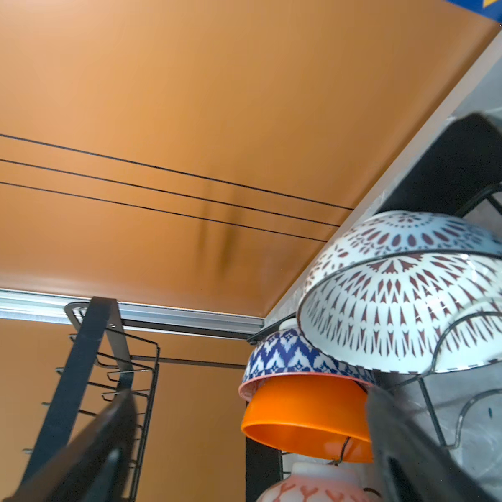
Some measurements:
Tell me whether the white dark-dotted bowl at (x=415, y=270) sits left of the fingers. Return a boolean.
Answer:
False
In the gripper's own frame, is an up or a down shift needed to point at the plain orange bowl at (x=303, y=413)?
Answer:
Shift down.
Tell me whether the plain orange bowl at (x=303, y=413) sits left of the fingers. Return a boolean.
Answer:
False
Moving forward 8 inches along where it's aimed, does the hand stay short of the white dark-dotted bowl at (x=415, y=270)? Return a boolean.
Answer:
False
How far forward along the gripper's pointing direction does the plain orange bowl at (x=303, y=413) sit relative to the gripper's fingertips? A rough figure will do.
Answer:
About 5 centimeters, forward only.
